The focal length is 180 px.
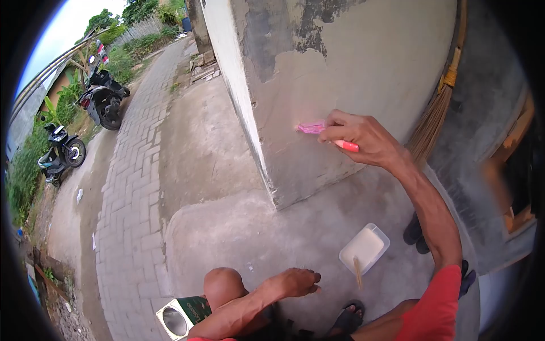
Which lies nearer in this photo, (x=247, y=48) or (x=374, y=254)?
(x=247, y=48)

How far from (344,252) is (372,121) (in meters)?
0.540

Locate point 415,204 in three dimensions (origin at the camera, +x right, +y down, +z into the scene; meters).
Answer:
(0.230, 0.051, 0.217)

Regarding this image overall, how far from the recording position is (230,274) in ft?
1.106

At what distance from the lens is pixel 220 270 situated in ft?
1.135

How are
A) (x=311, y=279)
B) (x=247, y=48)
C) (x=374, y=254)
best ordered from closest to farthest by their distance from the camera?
(x=247, y=48) < (x=311, y=279) < (x=374, y=254)

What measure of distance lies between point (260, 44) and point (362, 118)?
0.622ft

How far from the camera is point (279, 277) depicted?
307 mm

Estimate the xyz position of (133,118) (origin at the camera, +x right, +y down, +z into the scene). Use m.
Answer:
(-1.966, -0.768, 1.746)

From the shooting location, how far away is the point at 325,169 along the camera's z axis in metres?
0.620

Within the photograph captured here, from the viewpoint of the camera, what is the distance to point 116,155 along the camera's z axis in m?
1.405

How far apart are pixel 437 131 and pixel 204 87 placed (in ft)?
7.055

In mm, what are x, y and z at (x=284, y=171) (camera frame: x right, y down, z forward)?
(27, -6, 528)

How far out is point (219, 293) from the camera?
0.969ft

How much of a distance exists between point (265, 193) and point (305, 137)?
532 millimetres

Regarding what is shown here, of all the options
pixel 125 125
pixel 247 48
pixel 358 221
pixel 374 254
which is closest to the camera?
pixel 247 48

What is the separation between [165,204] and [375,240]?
121.3cm

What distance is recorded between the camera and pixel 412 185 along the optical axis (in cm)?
20.9

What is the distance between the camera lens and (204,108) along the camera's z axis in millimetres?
1441

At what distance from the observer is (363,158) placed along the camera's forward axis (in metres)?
0.250

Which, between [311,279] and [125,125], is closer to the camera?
[311,279]

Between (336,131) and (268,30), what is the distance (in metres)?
0.189
